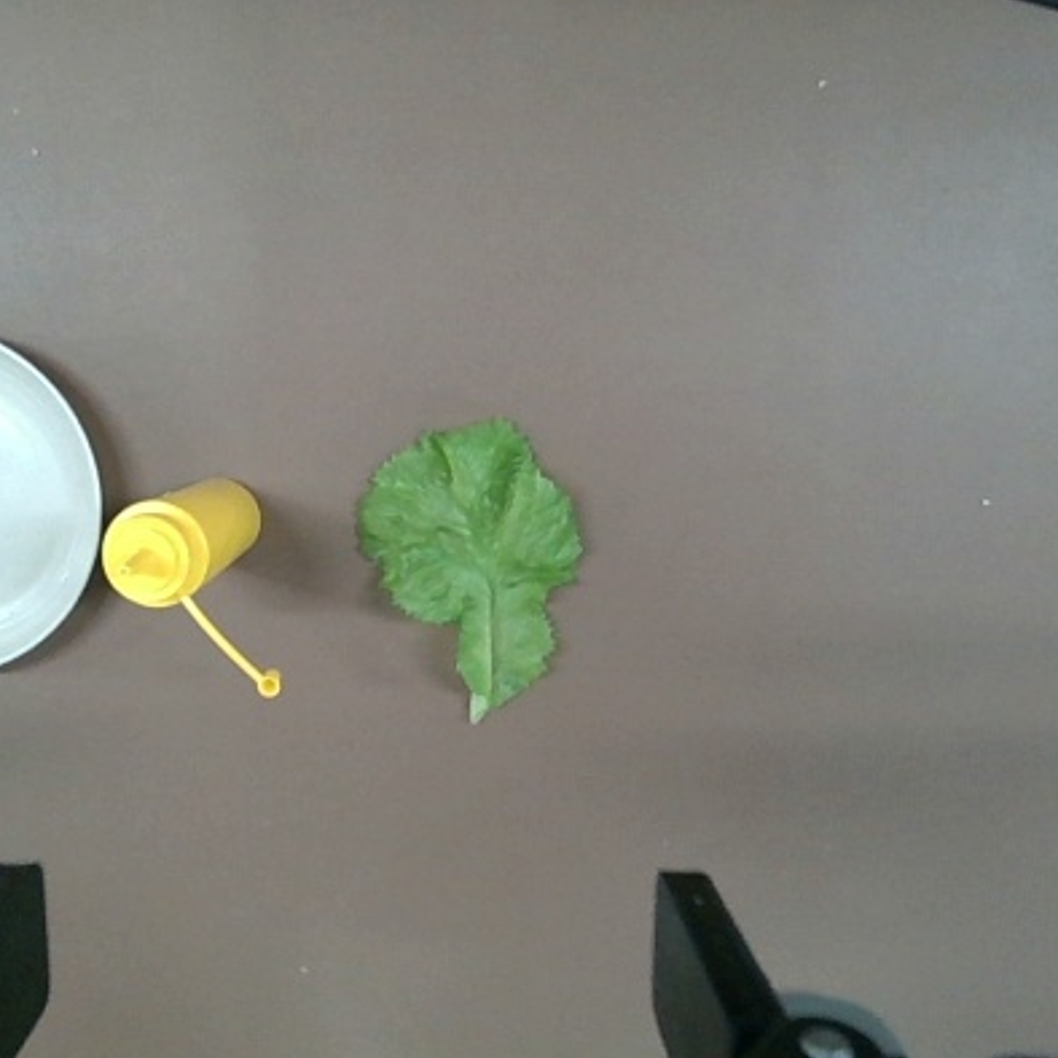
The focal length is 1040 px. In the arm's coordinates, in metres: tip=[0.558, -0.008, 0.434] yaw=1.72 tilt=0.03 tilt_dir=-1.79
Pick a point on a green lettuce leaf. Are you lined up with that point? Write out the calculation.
Green lettuce leaf: pixel (471, 538)
Where the gripper would land: (426, 546)
Gap right in the picture ≈ 0.026 m
Gap up in the picture ≈ 0.004 m
Picture right, in the arm's axes = (cos(yaw), sin(yaw)) = (cos(1.72), sin(1.72)) = (-0.149, 0.989)
Picture up, in the arm's axes = (-sin(yaw), cos(yaw)) = (-0.989, -0.149)
Move = gap right · picture right + gap up · picture up = 0.026 · (-0.149, 0.989) + 0.004 · (-0.989, -0.149) = (-0.008, 0.025) m
Goal = tip + move = (0.558, -0.008) + (-0.008, 0.025) = (0.550, 0.017) m
Length of the move = √((-0.008)² + 0.025²) = 0.026 m
Lined up (within 0.02 m)? 0.026 ≥ 0.02, so no
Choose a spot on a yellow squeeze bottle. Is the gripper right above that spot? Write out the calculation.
Yellow squeeze bottle: pixel (173, 541)
Where the gripper would land: (426, 546)
Gap right in the picture ≈ -0.104 m
Gap up in the picture ≈ 0.021 m
Picture right, in the arm's axes = (cos(yaw), sin(yaw)) = (cos(1.72), sin(1.72)) = (-0.149, 0.989)
Picture up, in the arm's axes = (-sin(yaw), cos(yaw)) = (-0.989, -0.149)
Move = gap right · picture right + gap up · picture up = -0.104 · (-0.149, 0.989) + 0.021 · (-0.989, -0.149) = (-0.005, -0.106) m
Goal = tip + move = (0.558, -0.008) + (-0.005, -0.106) = (0.553, -0.114) m
Length of the move = √((-0.005)² + (-0.106)²) = 0.106 m
Lined up (within 0.02 m)? 0.106 ≥ 0.02, so no
